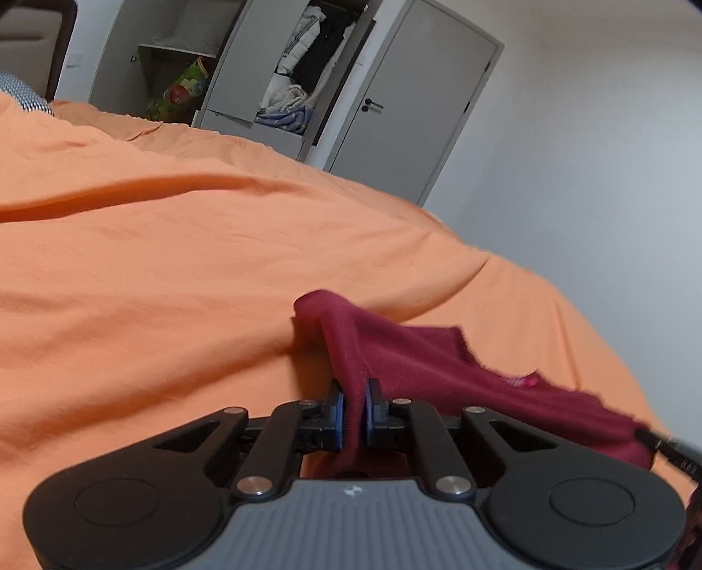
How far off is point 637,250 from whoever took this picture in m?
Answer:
1.22 m
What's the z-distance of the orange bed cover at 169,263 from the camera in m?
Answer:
0.19 m
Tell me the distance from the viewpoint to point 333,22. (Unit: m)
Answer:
2.02 m
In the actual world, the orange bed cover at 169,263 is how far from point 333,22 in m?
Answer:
2.70 m
